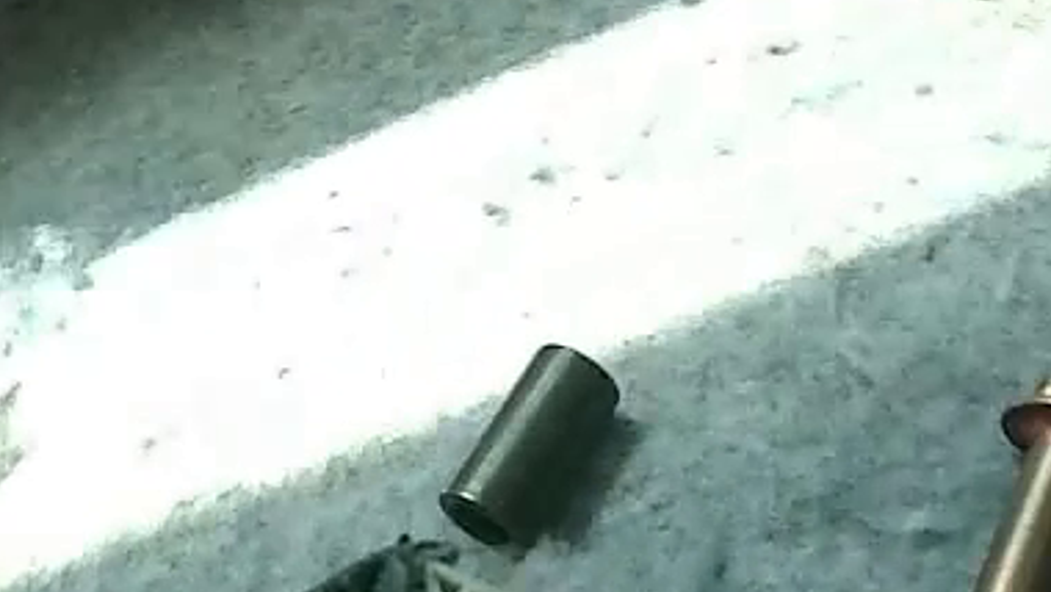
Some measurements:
(1) Could a parallel gripper set to 3cm close around the loose sleeve seen at 526,446?
Solution: Yes.
(2) I'd like the real length of the loose sleeve seen at 526,446, please.
Solution: 3.7cm.
